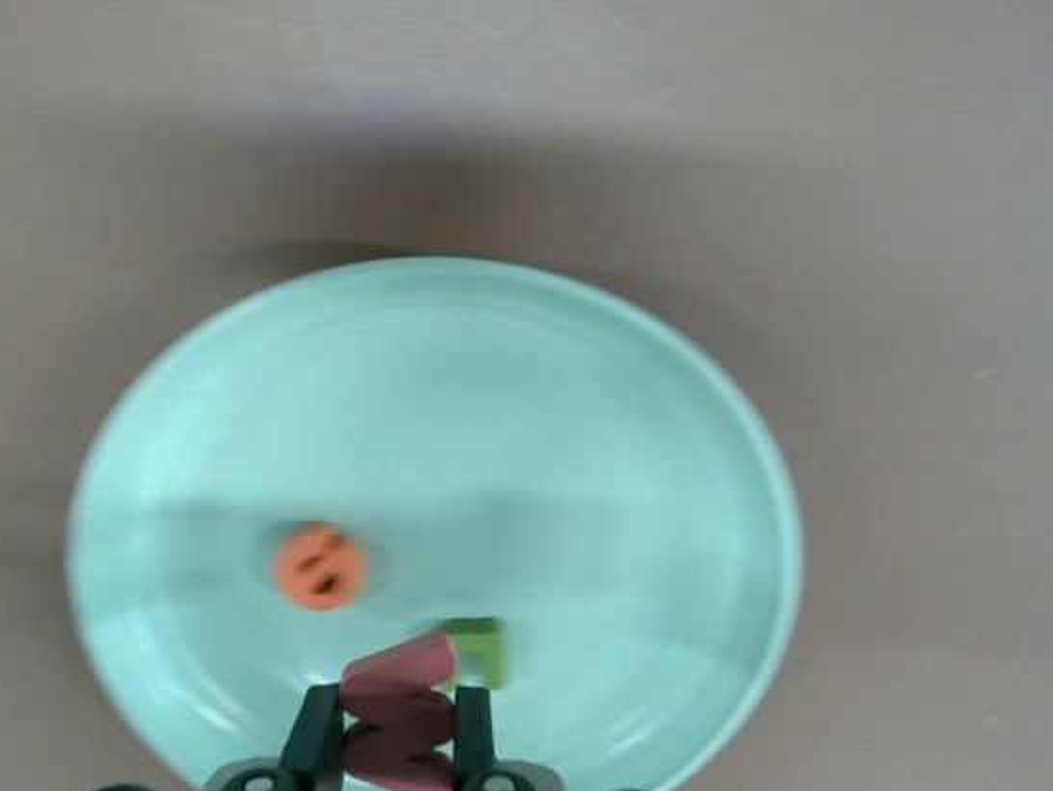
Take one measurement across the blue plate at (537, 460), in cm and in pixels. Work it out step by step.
Real size ≈ 19.1 cm
Edge pixels: (73, 505), (801, 549)
Apparent size = √((801 - 73)² + (549 - 505)²) = 729 px
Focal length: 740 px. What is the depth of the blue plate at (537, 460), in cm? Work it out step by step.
Distance = focal length × real size / apparent size = 740 × 19.1 / 729 = 19.4 cm
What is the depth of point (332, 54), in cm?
17.1
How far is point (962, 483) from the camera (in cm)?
21.6
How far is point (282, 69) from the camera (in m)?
0.172
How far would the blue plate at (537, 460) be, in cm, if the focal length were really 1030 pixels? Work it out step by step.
Distance = focal length × real size / apparent size = 1030 × 19.1 / 729 = 27.0 cm
